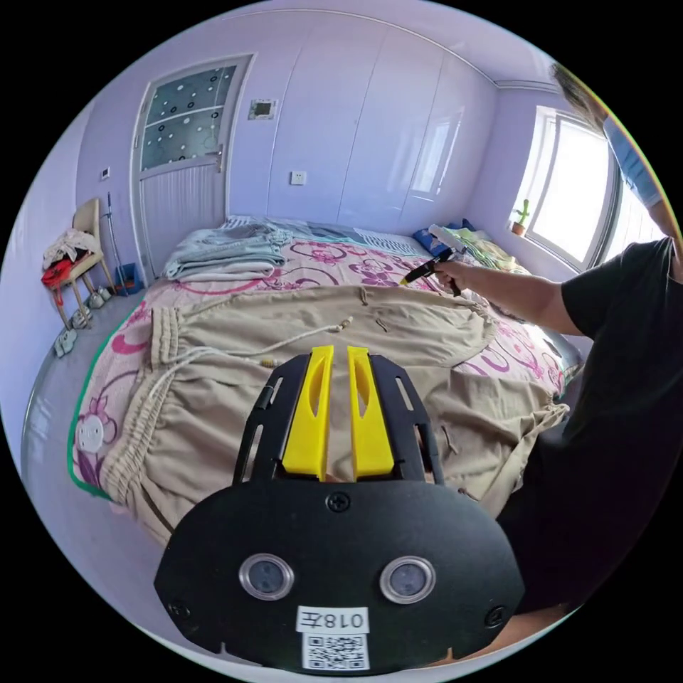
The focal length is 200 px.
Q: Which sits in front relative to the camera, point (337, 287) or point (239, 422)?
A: point (239, 422)
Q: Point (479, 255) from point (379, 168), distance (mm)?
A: 1113
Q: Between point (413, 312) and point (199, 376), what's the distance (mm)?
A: 622
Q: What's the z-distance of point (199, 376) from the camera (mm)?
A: 272
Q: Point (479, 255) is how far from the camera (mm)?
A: 1204
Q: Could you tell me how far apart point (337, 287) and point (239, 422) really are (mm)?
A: 511
